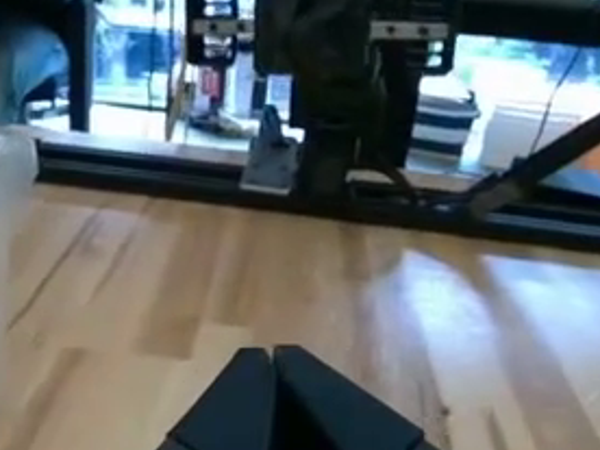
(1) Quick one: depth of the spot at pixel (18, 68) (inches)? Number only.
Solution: 89
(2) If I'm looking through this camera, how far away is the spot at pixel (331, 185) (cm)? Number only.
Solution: 73
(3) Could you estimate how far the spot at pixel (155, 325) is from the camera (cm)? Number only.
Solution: 51
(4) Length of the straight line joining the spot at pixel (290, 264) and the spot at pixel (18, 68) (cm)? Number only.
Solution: 196
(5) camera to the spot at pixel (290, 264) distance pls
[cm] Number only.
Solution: 63
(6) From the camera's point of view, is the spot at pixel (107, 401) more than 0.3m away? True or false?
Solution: true
